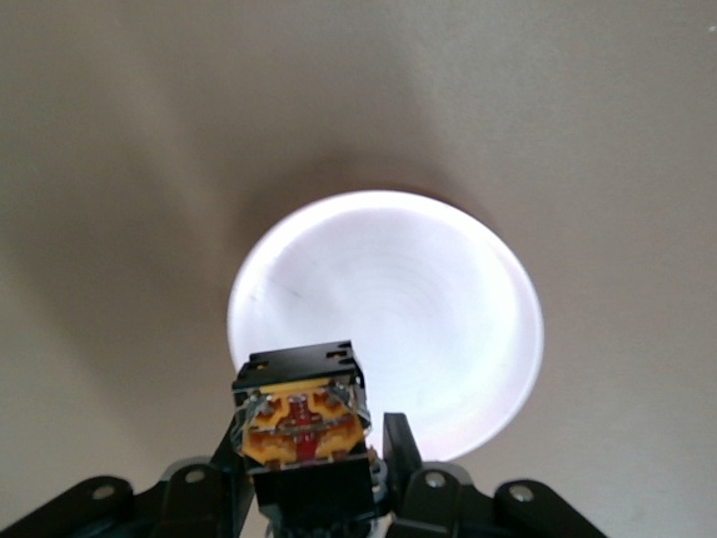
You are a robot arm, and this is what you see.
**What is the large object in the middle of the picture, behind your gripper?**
It looks like a round, shallow white dish or plate with a slight pink-purple tint.

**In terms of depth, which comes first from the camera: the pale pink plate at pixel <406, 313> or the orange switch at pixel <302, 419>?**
the orange switch

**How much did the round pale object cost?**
I can't tell its price from the photo.

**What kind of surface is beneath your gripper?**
It is a plain, smooth, greyish-beige surface with some soft shadows on it.

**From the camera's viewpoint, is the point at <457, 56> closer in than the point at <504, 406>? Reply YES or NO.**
YES

